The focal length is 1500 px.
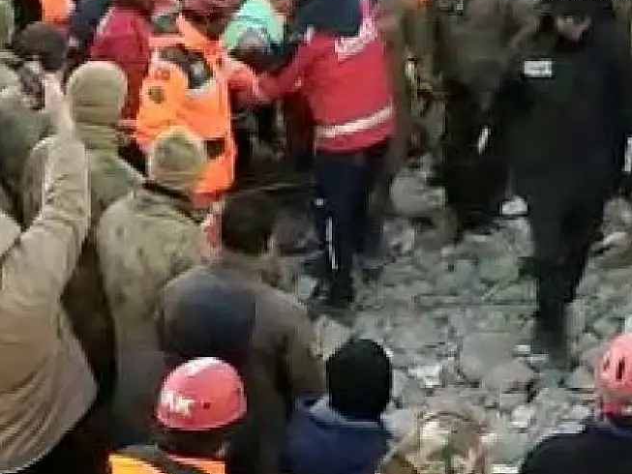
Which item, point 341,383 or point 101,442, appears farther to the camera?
point 101,442

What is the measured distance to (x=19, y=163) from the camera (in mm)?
6267

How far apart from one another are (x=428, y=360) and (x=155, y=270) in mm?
2428

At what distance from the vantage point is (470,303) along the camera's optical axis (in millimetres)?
8083

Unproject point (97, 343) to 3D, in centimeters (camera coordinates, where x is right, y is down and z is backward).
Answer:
(-87, 42, -594)

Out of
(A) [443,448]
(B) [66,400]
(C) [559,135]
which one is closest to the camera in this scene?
(A) [443,448]

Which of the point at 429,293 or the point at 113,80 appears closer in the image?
the point at 113,80

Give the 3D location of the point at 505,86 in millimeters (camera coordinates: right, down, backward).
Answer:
(899, -713, -7081)

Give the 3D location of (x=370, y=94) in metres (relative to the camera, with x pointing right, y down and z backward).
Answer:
(0.27, -0.72, -7.50)

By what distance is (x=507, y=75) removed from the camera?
7.09m

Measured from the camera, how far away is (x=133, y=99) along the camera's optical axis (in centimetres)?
750

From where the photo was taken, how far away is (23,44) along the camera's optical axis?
679 centimetres

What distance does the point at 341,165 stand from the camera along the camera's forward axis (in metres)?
7.59

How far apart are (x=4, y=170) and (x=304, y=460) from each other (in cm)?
183

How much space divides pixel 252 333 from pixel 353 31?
2.55 metres

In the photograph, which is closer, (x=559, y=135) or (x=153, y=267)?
(x=153, y=267)

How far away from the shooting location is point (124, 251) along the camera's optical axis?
5548 millimetres

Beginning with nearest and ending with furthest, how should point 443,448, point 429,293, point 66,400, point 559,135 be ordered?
point 443,448 → point 66,400 → point 559,135 → point 429,293

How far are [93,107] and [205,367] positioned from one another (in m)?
1.98

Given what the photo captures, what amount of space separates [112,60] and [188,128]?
0.98 metres

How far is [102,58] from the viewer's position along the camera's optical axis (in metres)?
7.52

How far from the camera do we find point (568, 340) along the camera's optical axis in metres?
7.53

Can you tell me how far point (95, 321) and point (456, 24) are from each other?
3137 mm
